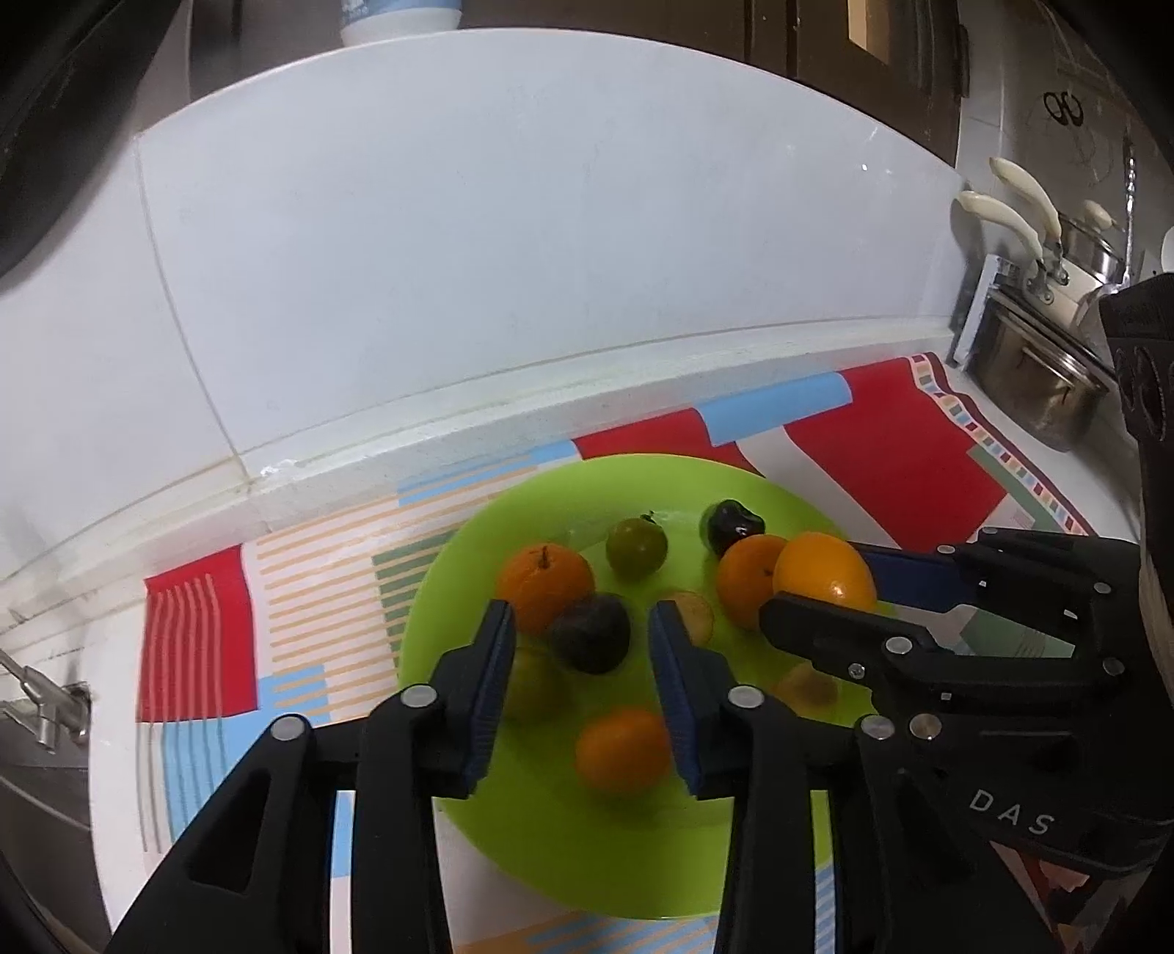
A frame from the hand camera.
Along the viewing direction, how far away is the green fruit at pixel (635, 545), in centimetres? Its depth is about 19.4 centimetres.
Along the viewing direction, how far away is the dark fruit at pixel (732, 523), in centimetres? Its depth is about 19.9 centimetres.
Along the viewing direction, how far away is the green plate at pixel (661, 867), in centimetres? Its depth is about 11.0 centimetres.
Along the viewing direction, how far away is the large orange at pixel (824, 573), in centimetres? Its depth is about 11.8 centimetres.
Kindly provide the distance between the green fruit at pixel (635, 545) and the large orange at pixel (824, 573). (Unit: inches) Looks like 3.5 inches.
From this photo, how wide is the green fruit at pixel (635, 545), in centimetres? About 2.8 centimetres.
